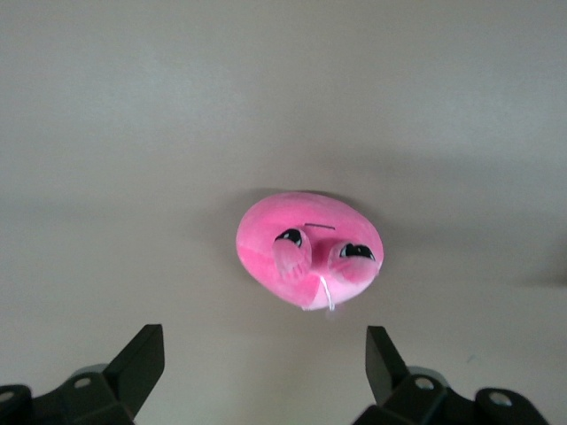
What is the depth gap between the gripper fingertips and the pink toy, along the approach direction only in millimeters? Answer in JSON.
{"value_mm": 196}
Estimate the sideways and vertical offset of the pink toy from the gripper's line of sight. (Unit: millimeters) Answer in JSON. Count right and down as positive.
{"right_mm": 33, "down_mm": -11}
